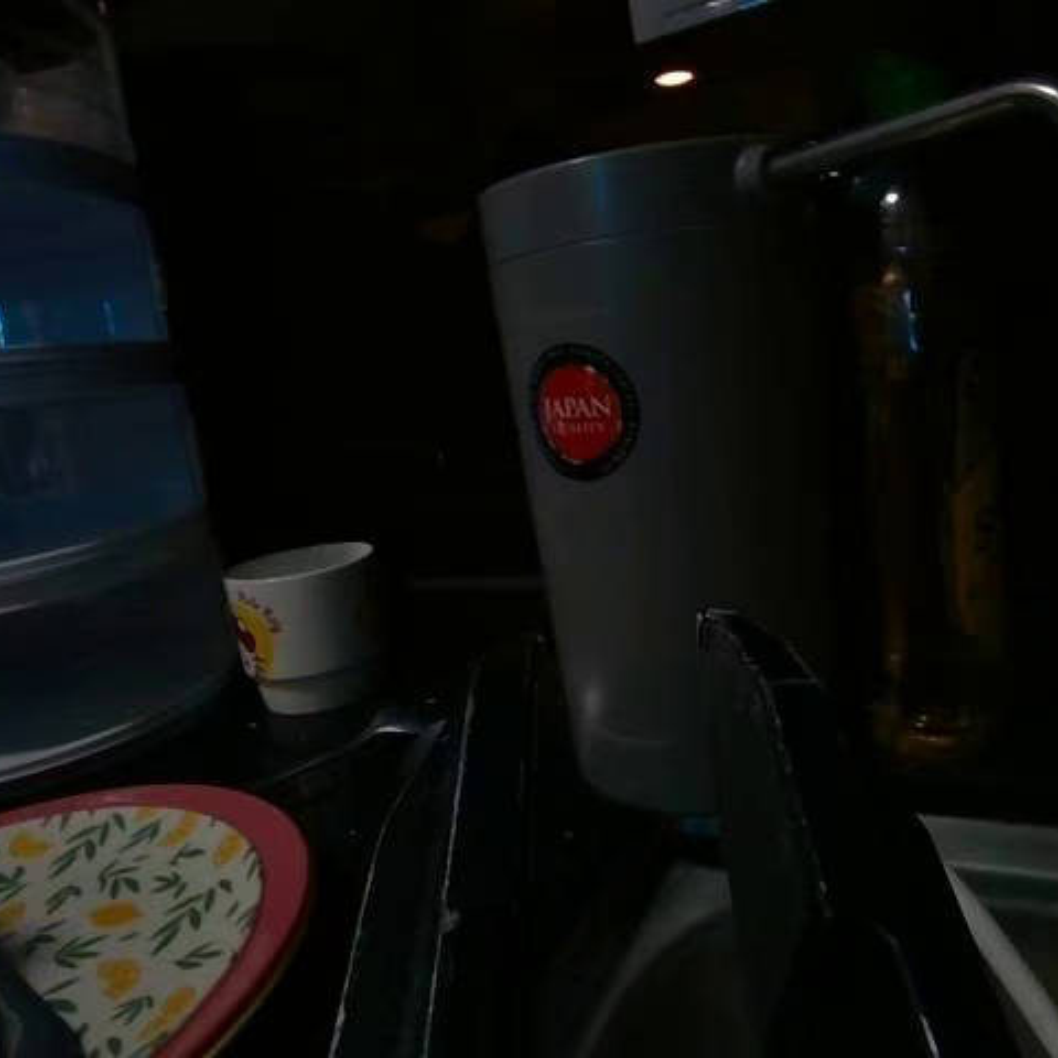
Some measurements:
Operator: Before I do anything, I need to know how wide the cup at (303, 605) is.
A) 6.1 inches B) 1.5 inches C) 12.3 inches D) 3.0 inches
Robot: D) 3.0 inches
Operator: whats closer to the camera the plate at (146, 904) or the cup at (303, 605)
A) the cup B) the plate
Robot: B) the plate
Operator: Based on this photo, what's the distance between the grey canister at (651, 287) and the cup at (303, 605)?
A) 5.1 inches B) 10.7 inches C) 2.4 inches
Robot: B) 10.7 inches
